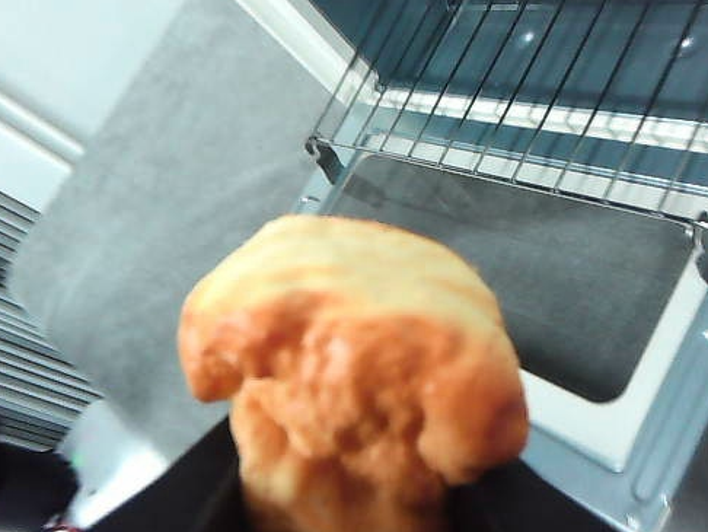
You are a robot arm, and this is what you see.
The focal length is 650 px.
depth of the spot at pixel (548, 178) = 14.5 inches.
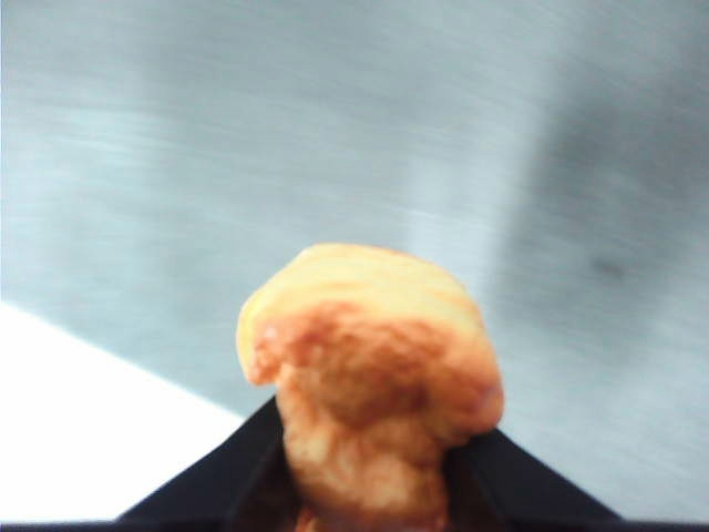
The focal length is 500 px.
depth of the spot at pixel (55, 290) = 14.7 inches.
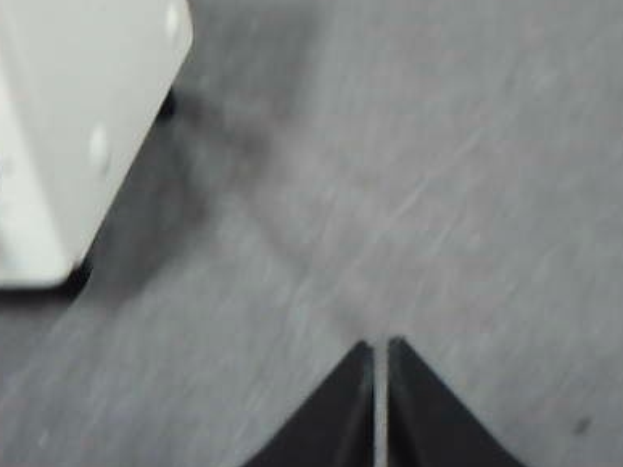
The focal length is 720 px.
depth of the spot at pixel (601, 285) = 11.4 inches.
